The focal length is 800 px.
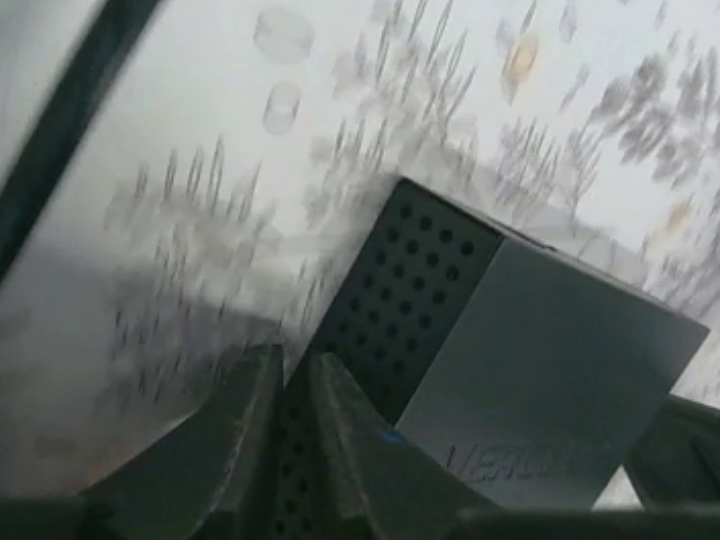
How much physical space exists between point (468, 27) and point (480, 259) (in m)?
0.04

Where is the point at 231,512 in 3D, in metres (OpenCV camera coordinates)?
(-0.012, 0.023, 0.075)

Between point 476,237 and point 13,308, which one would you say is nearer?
point 13,308

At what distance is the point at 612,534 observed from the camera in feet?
0.11

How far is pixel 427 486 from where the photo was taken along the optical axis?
8.4 cm

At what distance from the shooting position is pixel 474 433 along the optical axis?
171 millimetres

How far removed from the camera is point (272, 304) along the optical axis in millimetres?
143

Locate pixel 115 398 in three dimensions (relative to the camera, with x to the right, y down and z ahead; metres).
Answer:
(-0.040, 0.021, 0.127)

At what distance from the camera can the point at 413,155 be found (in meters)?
0.15

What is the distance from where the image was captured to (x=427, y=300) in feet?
0.48

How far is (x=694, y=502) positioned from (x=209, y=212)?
9.03 inches

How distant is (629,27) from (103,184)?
5.16 inches

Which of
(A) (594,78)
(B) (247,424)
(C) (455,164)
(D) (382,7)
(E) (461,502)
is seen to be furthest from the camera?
(A) (594,78)

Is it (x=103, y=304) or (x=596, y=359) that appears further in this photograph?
(x=596, y=359)

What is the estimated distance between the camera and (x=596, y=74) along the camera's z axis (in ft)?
0.61

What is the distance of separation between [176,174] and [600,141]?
4.92 inches

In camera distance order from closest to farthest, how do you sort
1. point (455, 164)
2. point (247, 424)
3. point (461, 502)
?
point (461, 502), point (247, 424), point (455, 164)

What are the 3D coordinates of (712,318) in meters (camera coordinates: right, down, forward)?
(0.158, 0.022, 0.371)

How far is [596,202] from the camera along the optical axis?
0.719 feet

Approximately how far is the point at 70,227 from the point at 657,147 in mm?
176

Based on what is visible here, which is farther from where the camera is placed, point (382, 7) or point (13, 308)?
point (382, 7)

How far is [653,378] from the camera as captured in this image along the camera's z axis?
0.24 metres

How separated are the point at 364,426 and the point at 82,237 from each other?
0.05 meters
